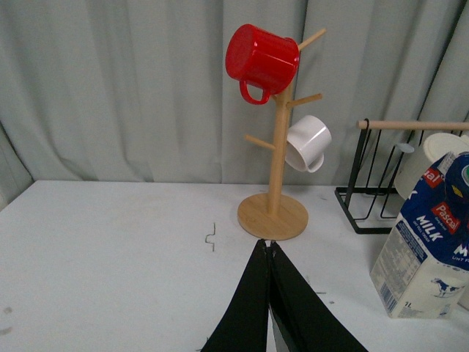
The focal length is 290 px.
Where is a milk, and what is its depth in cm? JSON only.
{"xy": [429, 241], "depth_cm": 31.1}
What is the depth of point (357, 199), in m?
0.582
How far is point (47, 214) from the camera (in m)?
0.529
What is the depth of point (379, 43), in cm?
46.0
